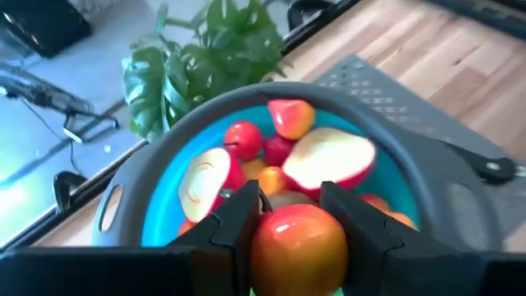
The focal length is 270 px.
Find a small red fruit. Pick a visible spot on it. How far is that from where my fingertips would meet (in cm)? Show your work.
Where the fingertips would meet: pixel (289, 197), depth ≈ 11.0 cm
Small red fruit: pixel (243, 138), depth ≈ 20.9 cm
Forward = object depth − fingertip depth = 20.9 − 11.0 = 9.9 cm
Right of the fingertips ≈ -2.7 cm
Down from the fingertips ≈ -2.8 cm
Distance = √(forward² + right² + down²) = √(9.9² + (-2.7)² + (-2.8)²) = 10.6 cm
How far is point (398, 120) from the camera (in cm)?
27.1
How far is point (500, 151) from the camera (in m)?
0.233
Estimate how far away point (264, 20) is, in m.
0.296
